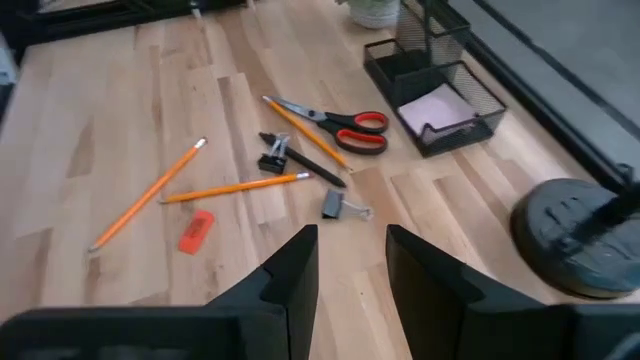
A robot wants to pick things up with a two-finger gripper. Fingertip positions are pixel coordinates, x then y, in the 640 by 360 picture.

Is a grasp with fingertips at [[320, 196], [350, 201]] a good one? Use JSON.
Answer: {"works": true}

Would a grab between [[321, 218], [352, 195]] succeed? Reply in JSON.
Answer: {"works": false, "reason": "slips"}

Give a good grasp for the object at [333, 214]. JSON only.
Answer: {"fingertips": [[310, 206], [353, 206]]}

